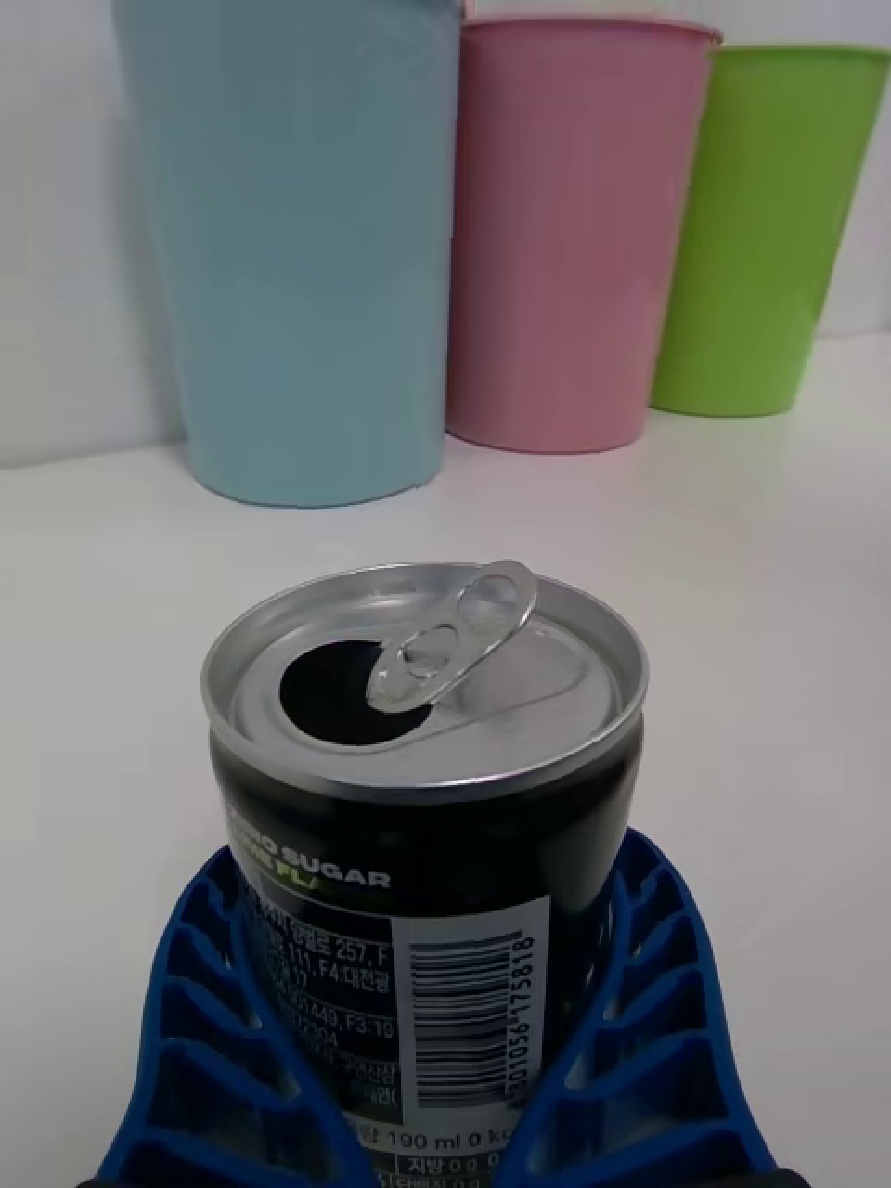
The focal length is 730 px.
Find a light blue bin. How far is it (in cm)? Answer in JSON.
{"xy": [301, 199], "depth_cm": 31.6}
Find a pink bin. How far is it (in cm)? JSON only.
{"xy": [574, 171], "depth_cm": 38.4}
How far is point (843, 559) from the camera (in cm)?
35.1
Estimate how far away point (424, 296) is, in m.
0.367
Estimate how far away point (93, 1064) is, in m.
0.151
